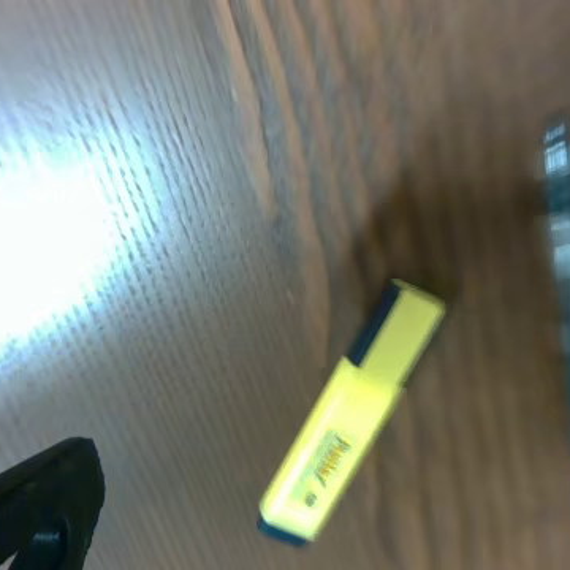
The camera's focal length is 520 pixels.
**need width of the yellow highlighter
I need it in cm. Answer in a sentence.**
A gripper closing on the yellow highlighter needs an opening of about 2.6 centimeters.

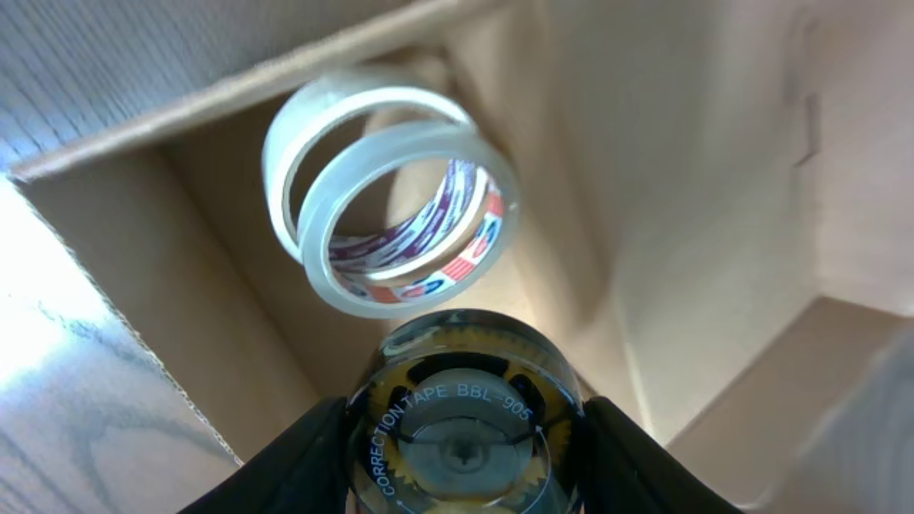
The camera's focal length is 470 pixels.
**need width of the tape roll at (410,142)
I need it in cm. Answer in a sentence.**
A gripper closing on the tape roll at (410,142) needs an opening of about 9.0 centimeters.

